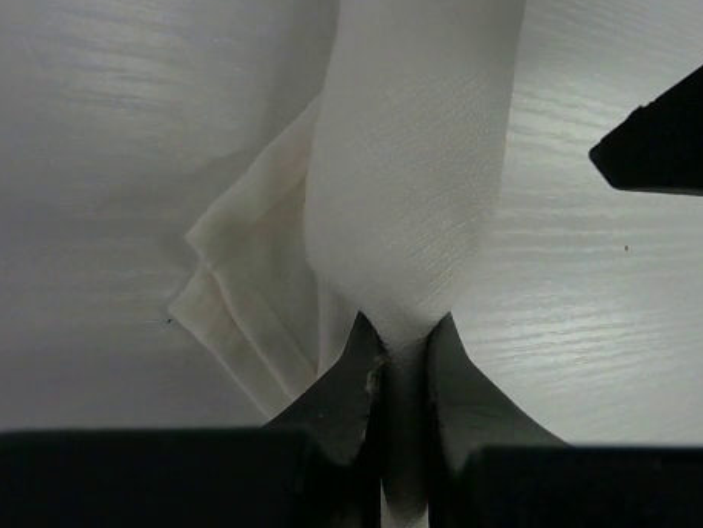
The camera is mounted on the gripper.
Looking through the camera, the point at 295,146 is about 14 centimetres away.
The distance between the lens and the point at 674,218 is 22 centimetres.
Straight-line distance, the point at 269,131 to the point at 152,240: 4 centimetres.
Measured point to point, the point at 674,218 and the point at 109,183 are 19 centimetres apart.
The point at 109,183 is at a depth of 13 centimetres.
